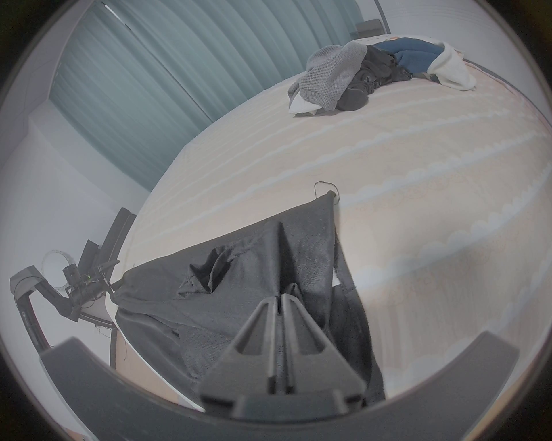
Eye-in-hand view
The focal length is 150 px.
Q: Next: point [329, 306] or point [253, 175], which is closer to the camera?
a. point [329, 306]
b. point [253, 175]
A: a
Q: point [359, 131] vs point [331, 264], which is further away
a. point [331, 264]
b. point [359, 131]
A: b
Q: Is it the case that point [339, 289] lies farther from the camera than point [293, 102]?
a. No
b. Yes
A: a
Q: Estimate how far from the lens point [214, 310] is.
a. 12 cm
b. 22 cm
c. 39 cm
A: a
